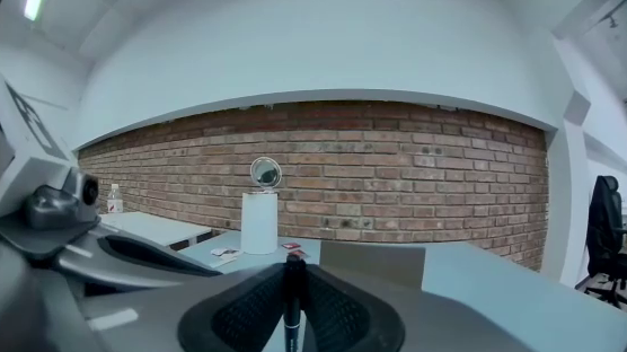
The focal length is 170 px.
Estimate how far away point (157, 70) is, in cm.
87.8
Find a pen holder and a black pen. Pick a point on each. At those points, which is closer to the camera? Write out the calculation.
Pen holder: at (259, 225), depth ≈ 56.8 cm
Black pen: at (290, 332), depth ≈ 10.9 cm
Depths: 10.9 < 56.8
Answer: black pen
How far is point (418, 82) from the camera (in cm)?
57.1
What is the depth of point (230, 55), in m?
0.742
